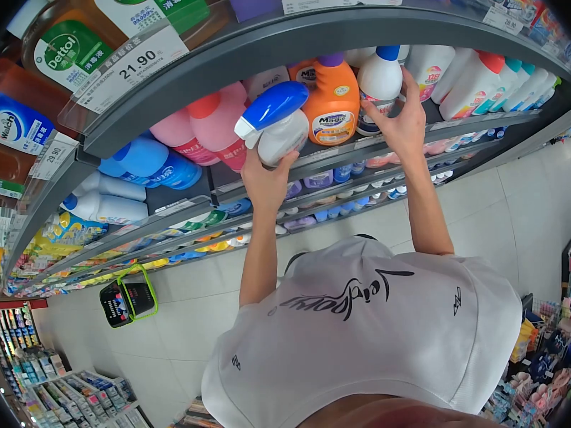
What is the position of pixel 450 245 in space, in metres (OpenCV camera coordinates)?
(0.325, 0.061, 0.340)

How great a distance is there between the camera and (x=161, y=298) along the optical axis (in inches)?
68.87

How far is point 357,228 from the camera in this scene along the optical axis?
61.91 inches

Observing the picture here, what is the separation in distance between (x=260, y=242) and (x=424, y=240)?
0.317 meters

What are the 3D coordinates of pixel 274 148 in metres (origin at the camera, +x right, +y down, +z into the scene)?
(-0.016, -0.095, 0.308)

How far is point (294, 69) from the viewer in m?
0.358

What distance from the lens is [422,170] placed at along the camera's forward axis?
0.981 feet

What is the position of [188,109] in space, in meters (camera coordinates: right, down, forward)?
(-0.130, -0.140, 0.249)

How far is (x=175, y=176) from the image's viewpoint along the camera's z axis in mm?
402

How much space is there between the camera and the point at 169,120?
26.3 cm

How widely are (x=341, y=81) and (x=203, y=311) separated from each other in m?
1.762

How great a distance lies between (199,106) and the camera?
24.6 centimetres

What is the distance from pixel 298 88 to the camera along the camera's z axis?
21.1 centimetres

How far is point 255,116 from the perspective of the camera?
0.638ft

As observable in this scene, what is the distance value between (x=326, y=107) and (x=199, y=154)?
0.839 ft
